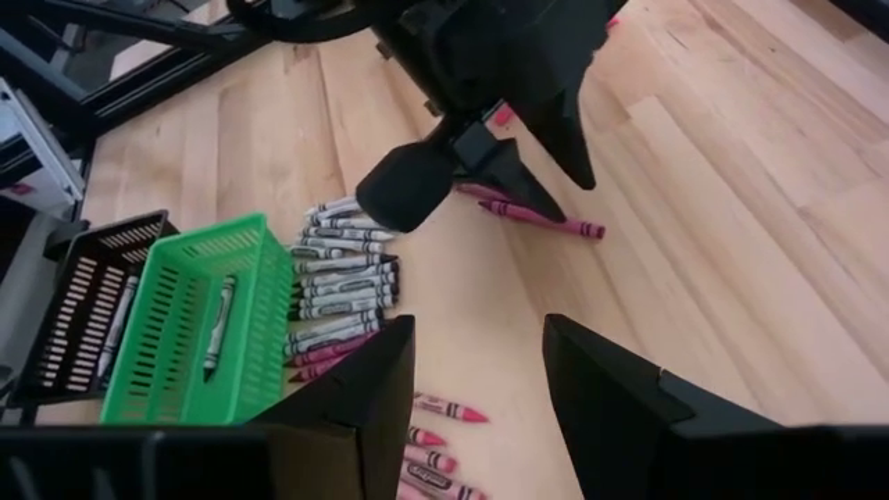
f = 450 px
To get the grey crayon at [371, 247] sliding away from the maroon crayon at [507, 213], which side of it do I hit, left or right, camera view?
right
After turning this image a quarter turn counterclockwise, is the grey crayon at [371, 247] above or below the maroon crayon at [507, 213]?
below
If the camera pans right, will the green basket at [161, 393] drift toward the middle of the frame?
no
